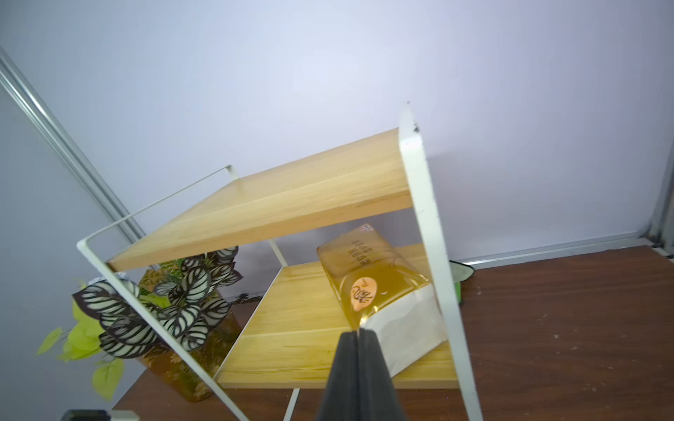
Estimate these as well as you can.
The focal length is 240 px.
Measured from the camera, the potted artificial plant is 35.4 centimeters away.
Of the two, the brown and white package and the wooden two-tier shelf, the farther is the wooden two-tier shelf.
